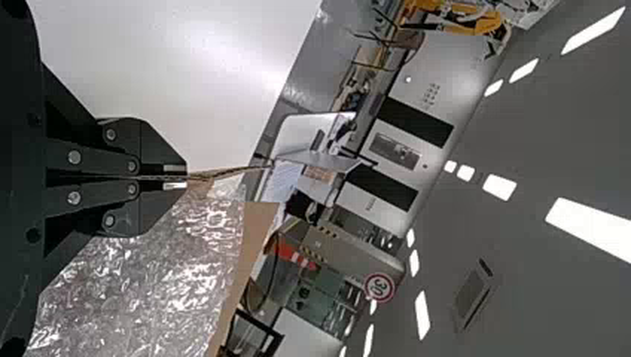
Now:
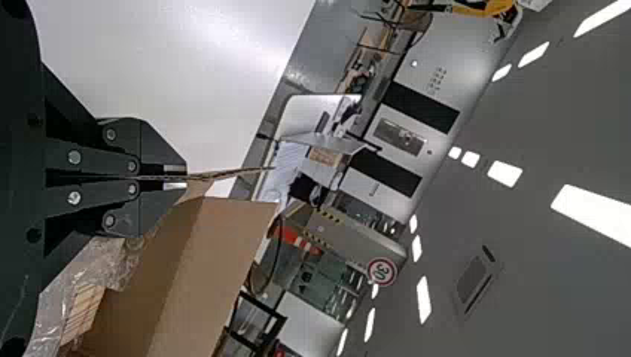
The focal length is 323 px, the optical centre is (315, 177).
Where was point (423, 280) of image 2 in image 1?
[421, 295]
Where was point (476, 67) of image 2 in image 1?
[469, 83]
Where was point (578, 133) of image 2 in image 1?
[569, 146]
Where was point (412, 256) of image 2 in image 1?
[410, 271]
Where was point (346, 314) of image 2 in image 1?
[344, 331]
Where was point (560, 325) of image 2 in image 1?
[559, 339]
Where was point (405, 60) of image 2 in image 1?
[399, 76]
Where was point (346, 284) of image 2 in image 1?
[343, 300]
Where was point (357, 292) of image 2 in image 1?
[356, 308]
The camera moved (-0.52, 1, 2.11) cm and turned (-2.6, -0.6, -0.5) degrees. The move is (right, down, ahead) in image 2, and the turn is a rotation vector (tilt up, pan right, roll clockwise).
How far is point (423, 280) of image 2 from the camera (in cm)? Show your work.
Match in image 1: (421, 295)
Lens distortion: small
With the camera's turn undone = (421, 295) rotated by (2.6, 0.6, 0.5) degrees = (422, 280)
Disparity in x = 422 - 423 = -1 px, too small to triangulate
Estimated depth: about 581.4 cm
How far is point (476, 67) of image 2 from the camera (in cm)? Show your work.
Match in image 1: (469, 83)
Lens distortion: small
With the camera's turn undone = (469, 83) rotated by (2.6, 0.6, 0.5) degrees = (476, 68)
Disparity in y = 68 - 67 = 1 px, too small to triangulate
Estimated depth: about 930.2 cm
